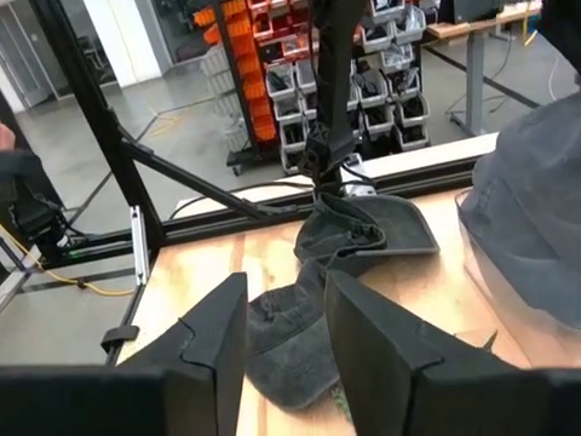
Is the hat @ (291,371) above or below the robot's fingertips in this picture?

below

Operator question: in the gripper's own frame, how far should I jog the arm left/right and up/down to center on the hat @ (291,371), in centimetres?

4.1 cm to the right, 26.8 cm down

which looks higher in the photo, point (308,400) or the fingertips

the fingertips

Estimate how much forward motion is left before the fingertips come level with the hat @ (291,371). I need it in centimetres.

26.7 cm

